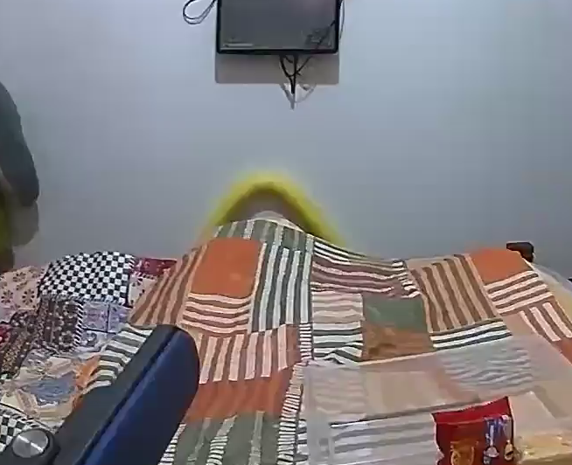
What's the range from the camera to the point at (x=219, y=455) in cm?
Estimated at 49.8 cm.
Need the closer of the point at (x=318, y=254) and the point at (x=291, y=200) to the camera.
Should be the point at (x=318, y=254).
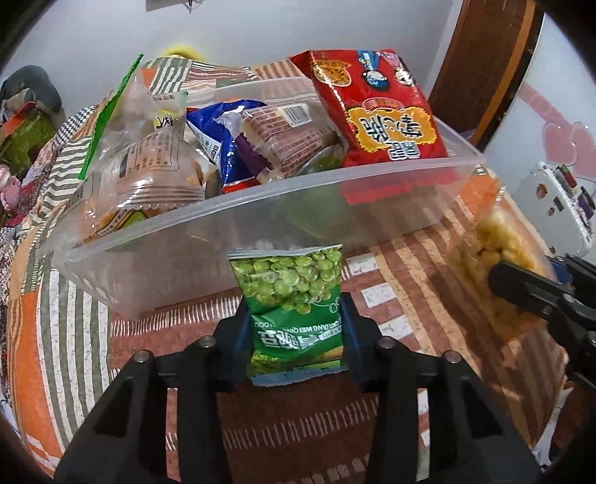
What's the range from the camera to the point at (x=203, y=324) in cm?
Estimated at 11.6 cm.
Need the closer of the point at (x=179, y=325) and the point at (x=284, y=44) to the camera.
Should be the point at (x=179, y=325).
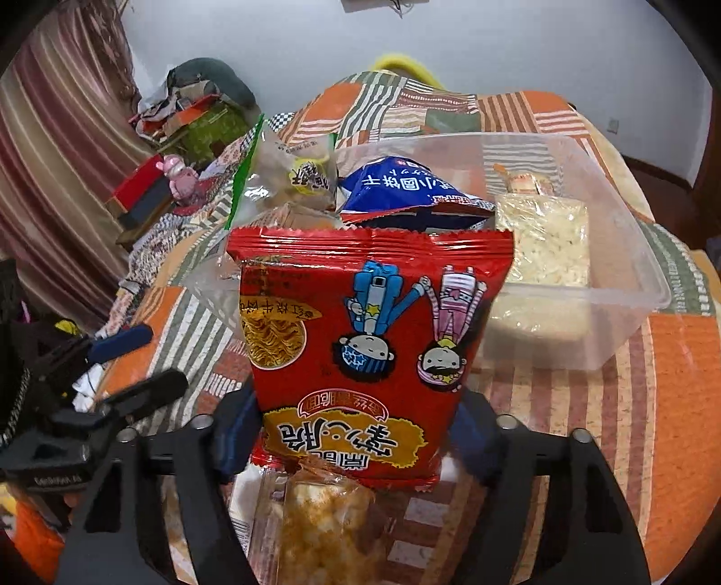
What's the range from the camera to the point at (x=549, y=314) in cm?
Estimated at 8.8 cm.
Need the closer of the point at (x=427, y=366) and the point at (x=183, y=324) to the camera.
Should be the point at (x=427, y=366).
